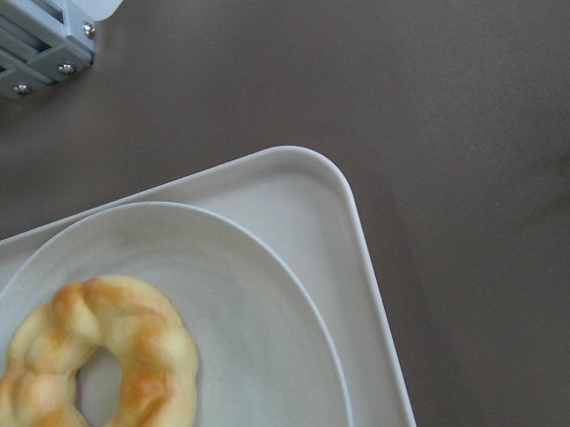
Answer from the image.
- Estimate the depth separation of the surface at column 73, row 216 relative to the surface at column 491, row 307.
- 6.2 centimeters
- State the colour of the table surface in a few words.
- Dark greyish brown
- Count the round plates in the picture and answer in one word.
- One
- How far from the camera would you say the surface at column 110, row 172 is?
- 26.3 centimeters
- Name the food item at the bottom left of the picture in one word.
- Donut
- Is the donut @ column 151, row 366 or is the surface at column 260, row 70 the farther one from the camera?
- the surface at column 260, row 70
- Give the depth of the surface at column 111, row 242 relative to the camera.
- 23.3 centimeters
